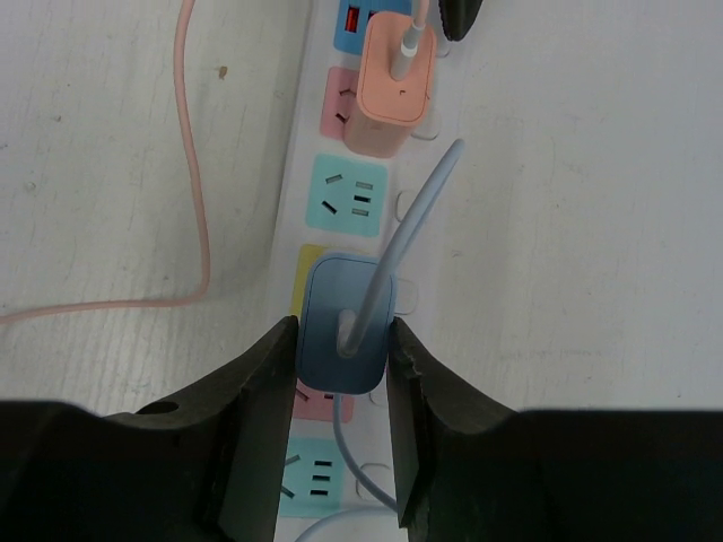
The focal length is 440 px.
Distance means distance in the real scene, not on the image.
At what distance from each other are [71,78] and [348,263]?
177 millimetres

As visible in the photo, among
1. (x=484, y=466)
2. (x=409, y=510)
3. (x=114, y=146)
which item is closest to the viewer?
(x=484, y=466)

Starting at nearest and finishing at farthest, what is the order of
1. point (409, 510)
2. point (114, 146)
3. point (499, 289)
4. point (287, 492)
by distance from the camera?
point (409, 510)
point (287, 492)
point (114, 146)
point (499, 289)

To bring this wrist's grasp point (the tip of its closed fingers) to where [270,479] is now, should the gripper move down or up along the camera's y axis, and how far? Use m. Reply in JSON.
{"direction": "down", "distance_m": 0.031}

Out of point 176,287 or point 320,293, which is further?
point 176,287

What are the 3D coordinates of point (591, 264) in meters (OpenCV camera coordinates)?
(0.133, -0.008, 0.256)

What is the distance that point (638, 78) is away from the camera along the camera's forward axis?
0.879ft

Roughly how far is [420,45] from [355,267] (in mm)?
90

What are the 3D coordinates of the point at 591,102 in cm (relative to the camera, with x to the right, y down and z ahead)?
(13.7, -10.5, 26.1)

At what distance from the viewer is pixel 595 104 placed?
0.858 ft

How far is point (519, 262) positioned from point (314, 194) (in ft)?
0.40

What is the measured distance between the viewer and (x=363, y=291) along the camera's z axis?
0.448 ft

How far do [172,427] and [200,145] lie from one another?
7.54 inches

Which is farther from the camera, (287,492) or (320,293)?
(287,492)

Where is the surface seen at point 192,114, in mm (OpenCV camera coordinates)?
(-84, -81, 218)

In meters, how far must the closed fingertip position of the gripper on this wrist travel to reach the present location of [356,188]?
0.08

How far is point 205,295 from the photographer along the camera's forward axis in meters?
0.21

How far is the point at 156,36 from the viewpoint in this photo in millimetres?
217

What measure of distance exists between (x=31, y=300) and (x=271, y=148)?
0.13 metres

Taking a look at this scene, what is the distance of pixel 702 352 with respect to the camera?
0.876 ft

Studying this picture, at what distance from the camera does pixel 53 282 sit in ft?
0.67

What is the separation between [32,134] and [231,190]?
9.3cm

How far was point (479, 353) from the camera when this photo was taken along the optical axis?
240 mm

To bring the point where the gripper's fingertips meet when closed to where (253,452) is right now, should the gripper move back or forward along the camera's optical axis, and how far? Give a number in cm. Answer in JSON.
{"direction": "back", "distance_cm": 6.2}

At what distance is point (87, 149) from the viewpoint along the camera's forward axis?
0.683 feet

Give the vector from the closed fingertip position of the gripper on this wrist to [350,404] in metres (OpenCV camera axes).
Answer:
(0.001, 0.040, 0.046)
